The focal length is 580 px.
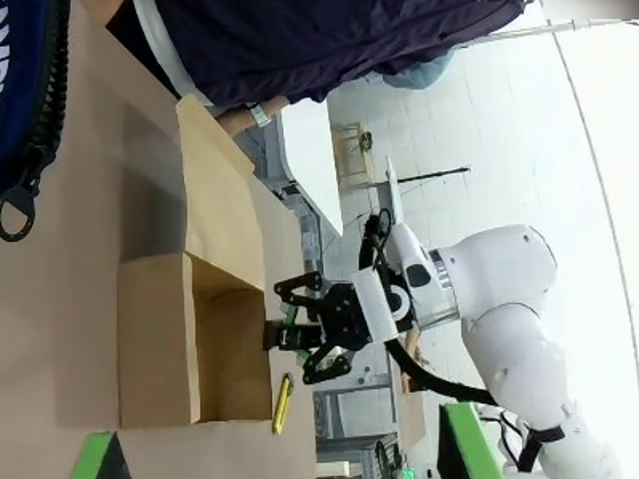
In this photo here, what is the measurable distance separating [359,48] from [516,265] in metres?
0.401

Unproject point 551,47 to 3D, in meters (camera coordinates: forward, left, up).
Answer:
(4.661, -2.063, 1.695)

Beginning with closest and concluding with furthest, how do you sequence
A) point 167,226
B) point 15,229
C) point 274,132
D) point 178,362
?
point 15,229
point 178,362
point 167,226
point 274,132

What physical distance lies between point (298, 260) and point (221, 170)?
1.892ft

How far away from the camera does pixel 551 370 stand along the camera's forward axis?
2.062 ft

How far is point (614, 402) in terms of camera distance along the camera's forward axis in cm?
379.0

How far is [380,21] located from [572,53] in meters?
4.555

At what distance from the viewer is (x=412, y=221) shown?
15.260ft

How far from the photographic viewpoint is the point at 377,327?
61.0 centimetres

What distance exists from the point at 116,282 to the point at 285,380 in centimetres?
55.3

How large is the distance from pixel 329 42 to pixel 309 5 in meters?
0.067

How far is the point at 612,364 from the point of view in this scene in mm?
3875

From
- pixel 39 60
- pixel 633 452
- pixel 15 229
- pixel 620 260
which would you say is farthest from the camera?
pixel 620 260

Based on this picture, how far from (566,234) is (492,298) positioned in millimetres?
3974

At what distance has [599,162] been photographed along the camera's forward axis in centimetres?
427.8

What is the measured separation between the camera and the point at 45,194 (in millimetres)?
508

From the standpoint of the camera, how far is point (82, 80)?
59.3 centimetres

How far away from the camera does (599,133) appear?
4.331 metres

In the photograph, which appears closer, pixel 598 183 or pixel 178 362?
pixel 178 362

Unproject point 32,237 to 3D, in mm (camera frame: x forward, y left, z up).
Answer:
(480, 258, 3)

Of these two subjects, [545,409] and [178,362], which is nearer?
[178,362]

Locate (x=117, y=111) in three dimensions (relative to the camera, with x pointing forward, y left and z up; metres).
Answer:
(0.655, 0.240, 0.156)

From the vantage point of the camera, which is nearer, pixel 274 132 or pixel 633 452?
pixel 274 132
